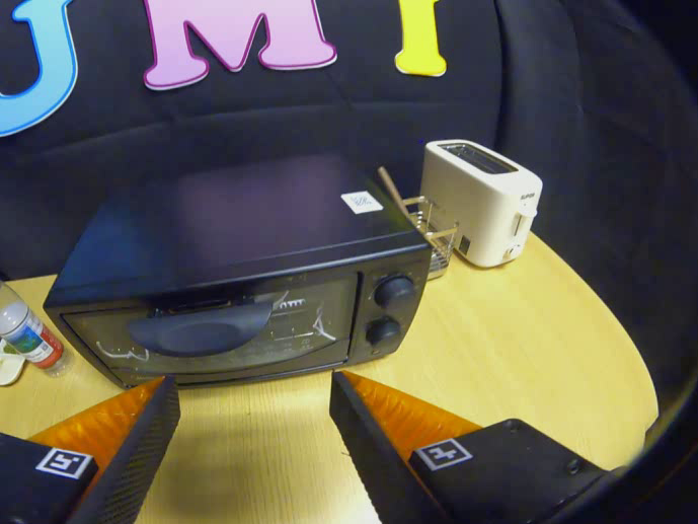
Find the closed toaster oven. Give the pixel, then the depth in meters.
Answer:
(244, 277), 0.218 meters

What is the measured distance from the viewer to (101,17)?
286 millimetres

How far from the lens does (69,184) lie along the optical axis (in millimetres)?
459

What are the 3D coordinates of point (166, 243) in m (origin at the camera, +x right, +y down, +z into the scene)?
(-0.154, -0.017, 0.247)

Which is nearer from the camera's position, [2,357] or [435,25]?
[2,357]

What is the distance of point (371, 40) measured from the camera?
0.564m

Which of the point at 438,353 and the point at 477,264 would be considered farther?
the point at 477,264

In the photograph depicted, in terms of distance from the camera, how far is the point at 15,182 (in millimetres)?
382

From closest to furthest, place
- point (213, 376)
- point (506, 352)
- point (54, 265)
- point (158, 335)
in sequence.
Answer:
1. point (158, 335)
2. point (213, 376)
3. point (506, 352)
4. point (54, 265)

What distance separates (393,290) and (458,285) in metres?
0.279

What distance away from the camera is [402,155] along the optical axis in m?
0.790

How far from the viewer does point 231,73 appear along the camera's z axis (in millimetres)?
490

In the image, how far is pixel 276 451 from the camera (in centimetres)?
25.6

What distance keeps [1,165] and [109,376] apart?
587mm

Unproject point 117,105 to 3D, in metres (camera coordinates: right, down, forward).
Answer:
(-0.406, -0.336, 0.421)

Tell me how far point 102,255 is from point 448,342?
1.334 feet

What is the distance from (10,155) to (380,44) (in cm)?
85.9

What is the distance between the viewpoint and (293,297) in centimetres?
24.4
